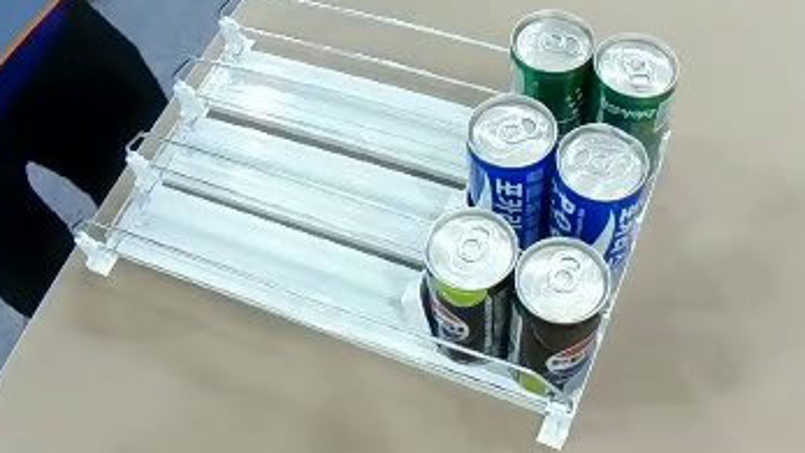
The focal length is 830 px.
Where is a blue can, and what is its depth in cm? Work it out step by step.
Location: (513, 133)
Edges: (469, 170), (550, 170)
Size in the image = 550 - 469 = 81 px
Real size: about 4.6 cm
Depth = focal length * real size / size in the image = 830 * 4.6 / 81 = 47.1 cm
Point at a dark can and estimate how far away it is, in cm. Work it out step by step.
Location: (550, 45)
Edges: (513, 72), (590, 72)
Size in the image = 590 - 513 = 77 px
Real size: about 4.7 cm
Depth = focal length * real size / size in the image = 830 * 4.7 / 77 = 50.7 cm
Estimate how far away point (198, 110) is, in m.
0.660
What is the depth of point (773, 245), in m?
0.563
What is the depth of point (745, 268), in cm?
55.8
